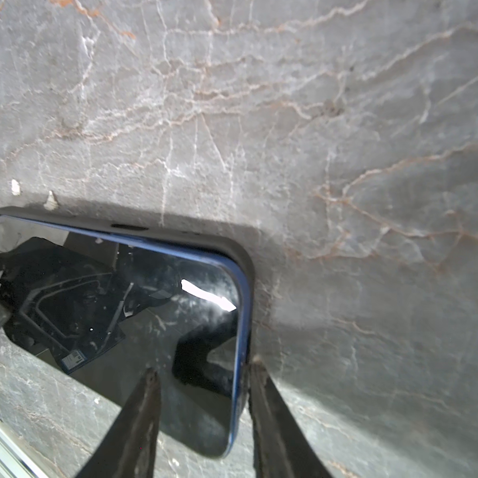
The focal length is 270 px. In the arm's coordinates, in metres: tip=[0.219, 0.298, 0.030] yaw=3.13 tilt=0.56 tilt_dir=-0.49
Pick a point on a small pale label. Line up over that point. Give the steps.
Small pale label: at (73, 359)
Where the gripper would land: (203, 378)
Gap right in the picture ~ -0.073 m
Gap up in the picture ~ -0.019 m (measured parallel to the ground, though from here the point appears above the landing spot)
Picture right, in the arm's axes = (cos(yaw), sin(yaw)) = (cos(3.13), sin(3.13)) = (-1.000, 0.012)
Picture up, in the arm's axes = (-sin(yaw), cos(yaw)) = (-0.012, -1.000)
Move = gap right * picture right + gap up * picture up = -0.073 * (-1.000, 0.012) + (-0.019) * (-0.012, -1.000) = (0.073, 0.018) m
New position = tip + move = (0.219, 0.298) + (0.073, 0.018) = (0.292, 0.316) m
Distance to move = sqrt(0.073**2 + 0.018**2) = 0.075 m
Already lined up (within 0.02 m)? 0.075 >= 0.02, so no
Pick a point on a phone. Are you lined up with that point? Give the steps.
Phone: at (142, 310)
Where the gripper would land: (203, 378)
Gap right in the picture ~ -0.026 m
Gap up in the picture ~ 0.019 m
Picture right, in the arm's axes = (cos(yaw), sin(yaw)) = (cos(3.13), sin(3.13)) = (-1.000, 0.012)
Picture up, in the arm's axes = (-sin(yaw), cos(yaw)) = (-0.012, -1.000)
Move = gap right * picture right + gap up * picture up = -0.026 * (-1.000, 0.012) + 0.019 * (-0.012, -1.000) = (0.026, -0.019) m
New position = tip + move = (0.219, 0.298) + (0.026, -0.019) = (0.245, 0.279) m
Distance to move = sqrt(0.026**2 + (-0.019)**2) = 0.032 m
Lined up (within 0.02 m)? 0.032 >= 0.02, so no
